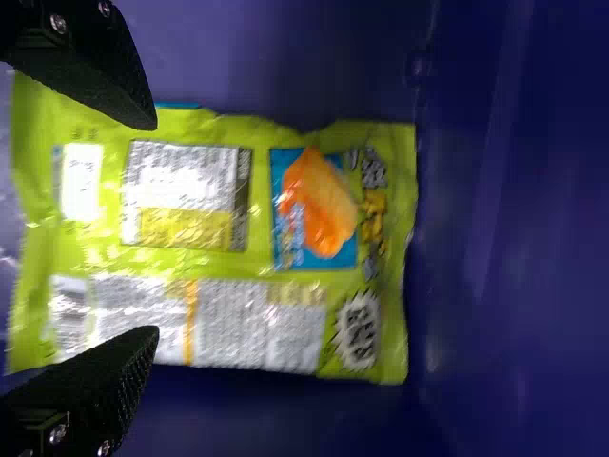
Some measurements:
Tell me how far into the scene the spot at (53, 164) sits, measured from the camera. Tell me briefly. About 20.1cm.
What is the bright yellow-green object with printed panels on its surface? It is a sealed plastic package, apparently of a food product.
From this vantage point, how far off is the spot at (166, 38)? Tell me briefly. The camera is 23.2cm from the spot at (166, 38).
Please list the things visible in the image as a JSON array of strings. ["green printed package", "black gripper fingers", "blue surface"]
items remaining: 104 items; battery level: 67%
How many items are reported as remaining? There are 104 items remaining.
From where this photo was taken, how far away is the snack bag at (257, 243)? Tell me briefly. 20.7cm from the camera.
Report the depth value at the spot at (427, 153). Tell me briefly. Maybe 24.3cm.
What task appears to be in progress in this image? A gripper appears to be positioned to pick up a package from a blue surface.
